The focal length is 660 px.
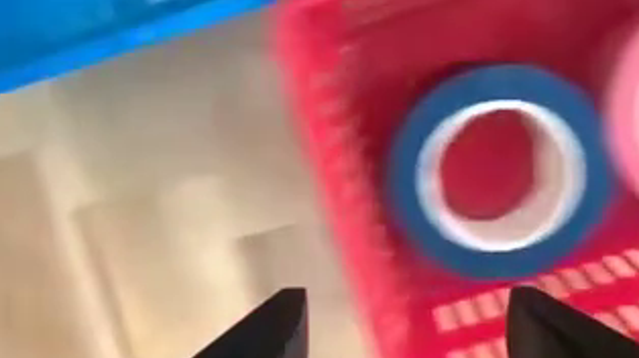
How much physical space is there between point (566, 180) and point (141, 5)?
0.133 metres

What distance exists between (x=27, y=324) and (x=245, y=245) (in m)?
0.079

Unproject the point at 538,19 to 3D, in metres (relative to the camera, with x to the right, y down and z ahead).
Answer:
(0.065, -0.047, 0.194)

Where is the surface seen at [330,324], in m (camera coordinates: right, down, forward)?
(0.004, 0.049, 0.219)

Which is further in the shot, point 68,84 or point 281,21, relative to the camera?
point 68,84

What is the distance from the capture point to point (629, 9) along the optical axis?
0.192 m

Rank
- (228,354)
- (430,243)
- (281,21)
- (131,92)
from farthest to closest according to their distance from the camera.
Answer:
1. (131,92)
2. (430,243)
3. (281,21)
4. (228,354)

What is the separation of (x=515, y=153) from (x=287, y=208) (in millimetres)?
74

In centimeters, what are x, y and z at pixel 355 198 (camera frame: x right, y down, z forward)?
(0.9, 0.5, 16.0)

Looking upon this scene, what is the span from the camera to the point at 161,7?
199mm

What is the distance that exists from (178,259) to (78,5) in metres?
0.084

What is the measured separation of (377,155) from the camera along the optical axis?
0.203 meters

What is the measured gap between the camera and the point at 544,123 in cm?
17.7

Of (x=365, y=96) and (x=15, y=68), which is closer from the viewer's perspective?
(x=15, y=68)

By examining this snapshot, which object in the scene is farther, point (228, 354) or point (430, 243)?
point (430, 243)

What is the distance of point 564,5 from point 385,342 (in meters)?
0.113

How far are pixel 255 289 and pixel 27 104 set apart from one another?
0.303 feet

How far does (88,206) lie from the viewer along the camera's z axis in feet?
0.705

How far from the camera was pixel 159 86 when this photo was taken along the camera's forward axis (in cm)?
20.7

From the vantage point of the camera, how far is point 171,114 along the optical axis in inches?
8.20

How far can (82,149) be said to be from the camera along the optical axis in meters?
0.212

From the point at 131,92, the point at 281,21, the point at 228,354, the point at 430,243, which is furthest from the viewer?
the point at 131,92

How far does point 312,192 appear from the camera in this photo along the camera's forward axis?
0.211 m
